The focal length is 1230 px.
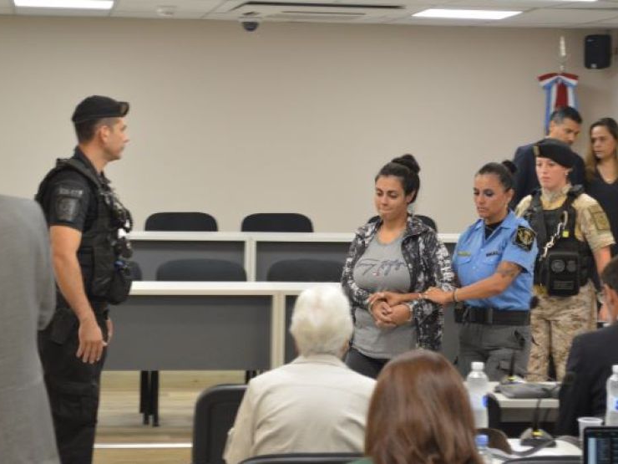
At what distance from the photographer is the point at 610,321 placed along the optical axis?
438 cm

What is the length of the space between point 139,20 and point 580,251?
7.01 meters

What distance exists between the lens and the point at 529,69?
41.3 ft

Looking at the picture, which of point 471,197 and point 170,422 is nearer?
point 170,422

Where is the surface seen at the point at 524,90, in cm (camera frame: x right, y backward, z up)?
(222, -1262, 145)

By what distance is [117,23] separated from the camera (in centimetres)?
1203

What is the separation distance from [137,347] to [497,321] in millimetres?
2412

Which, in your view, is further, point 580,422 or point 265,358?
point 265,358

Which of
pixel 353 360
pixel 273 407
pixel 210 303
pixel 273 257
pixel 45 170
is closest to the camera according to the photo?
pixel 273 407

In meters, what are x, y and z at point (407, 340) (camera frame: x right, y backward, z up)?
(0.44, -5.40, -0.48)

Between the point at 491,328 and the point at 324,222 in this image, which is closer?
the point at 491,328

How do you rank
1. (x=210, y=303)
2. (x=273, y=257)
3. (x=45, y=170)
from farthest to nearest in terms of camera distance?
(x=45, y=170), (x=273, y=257), (x=210, y=303)

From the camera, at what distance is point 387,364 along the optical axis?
2.61 meters

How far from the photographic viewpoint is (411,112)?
41.1 feet

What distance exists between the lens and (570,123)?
25.6ft

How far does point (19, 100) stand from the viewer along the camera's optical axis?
12.0m

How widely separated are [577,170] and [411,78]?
192 inches

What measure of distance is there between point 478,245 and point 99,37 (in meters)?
7.26

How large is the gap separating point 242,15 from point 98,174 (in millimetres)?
6641

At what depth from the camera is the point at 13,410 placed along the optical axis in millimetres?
3480

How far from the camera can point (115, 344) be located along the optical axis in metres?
7.02

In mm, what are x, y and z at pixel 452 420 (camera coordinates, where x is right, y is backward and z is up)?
(287, -2456, -376)

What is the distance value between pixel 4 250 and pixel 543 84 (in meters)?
9.54
